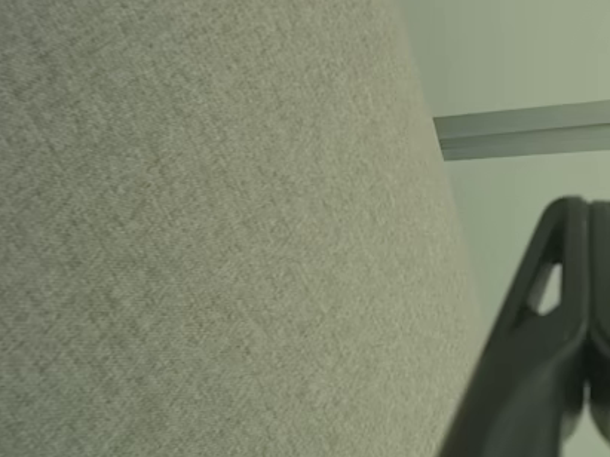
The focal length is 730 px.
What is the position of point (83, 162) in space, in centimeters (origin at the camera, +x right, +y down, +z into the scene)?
(-5.2, -1.7, 20.7)

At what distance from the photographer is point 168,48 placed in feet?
0.767

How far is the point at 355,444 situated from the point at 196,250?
126mm

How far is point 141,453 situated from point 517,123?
65.1 centimetres

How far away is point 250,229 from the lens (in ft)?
0.867

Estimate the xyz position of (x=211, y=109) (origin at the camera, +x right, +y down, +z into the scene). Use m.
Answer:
(-0.028, -0.038, 0.249)

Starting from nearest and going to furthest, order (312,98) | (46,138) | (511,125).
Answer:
(46,138) < (312,98) < (511,125)

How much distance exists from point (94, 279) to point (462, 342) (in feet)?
0.957

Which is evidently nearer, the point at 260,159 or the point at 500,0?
the point at 260,159

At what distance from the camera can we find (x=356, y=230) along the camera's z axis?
1.092 ft

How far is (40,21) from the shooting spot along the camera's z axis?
19.7cm

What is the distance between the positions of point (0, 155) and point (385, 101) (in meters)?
0.219

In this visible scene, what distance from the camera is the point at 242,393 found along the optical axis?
25.8 cm

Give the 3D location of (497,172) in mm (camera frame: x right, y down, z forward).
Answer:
(219, -65, 837)

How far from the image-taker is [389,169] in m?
0.369

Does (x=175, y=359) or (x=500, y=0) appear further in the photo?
(x=500, y=0)

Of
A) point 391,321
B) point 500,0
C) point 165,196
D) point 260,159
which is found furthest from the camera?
point 500,0

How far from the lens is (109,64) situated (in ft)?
0.704

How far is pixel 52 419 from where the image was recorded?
200mm

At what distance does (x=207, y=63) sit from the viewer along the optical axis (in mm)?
247

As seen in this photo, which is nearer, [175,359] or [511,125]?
[175,359]

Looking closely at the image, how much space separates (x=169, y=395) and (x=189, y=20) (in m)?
0.111

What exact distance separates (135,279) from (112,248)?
1.2cm
